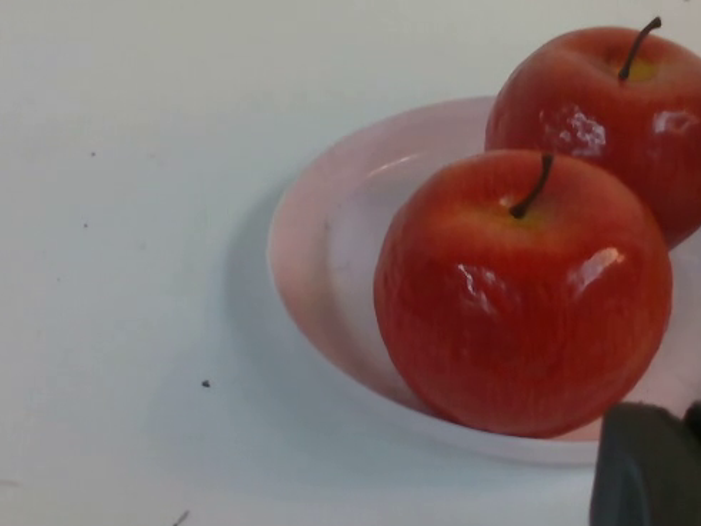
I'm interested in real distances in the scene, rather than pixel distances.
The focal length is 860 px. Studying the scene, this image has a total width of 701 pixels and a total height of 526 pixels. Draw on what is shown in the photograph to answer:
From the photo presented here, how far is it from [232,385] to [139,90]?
0.666 feet

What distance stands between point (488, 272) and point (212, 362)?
0.378ft

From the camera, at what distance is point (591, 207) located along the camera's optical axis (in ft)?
0.742

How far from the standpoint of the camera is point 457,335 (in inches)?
8.74

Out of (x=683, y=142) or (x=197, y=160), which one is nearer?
(x=683, y=142)

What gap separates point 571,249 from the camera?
0.217 meters

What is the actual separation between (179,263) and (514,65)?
20.8 cm

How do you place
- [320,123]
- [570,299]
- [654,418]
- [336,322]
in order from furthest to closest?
[320,123]
[336,322]
[570,299]
[654,418]

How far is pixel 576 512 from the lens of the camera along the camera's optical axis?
0.802ft

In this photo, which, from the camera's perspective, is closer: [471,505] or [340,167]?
[471,505]

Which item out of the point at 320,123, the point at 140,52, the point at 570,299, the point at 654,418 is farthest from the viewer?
the point at 140,52

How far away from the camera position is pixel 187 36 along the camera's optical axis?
472mm

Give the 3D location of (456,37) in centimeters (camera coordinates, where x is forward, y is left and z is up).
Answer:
(46.2, -5.5, 11.8)

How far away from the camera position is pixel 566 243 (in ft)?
0.714

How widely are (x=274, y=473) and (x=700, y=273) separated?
17.0 centimetres

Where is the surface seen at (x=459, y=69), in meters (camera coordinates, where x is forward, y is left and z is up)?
(0.437, -0.054, 0.096)

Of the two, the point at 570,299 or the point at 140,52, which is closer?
the point at 570,299

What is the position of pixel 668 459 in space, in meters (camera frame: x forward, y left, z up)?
(0.093, -0.034, -0.021)

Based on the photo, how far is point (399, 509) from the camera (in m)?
0.246

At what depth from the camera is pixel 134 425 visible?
27.1 cm

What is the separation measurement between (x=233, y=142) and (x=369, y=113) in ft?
0.214

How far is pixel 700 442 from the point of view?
98 mm

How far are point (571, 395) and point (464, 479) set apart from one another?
0.047 metres
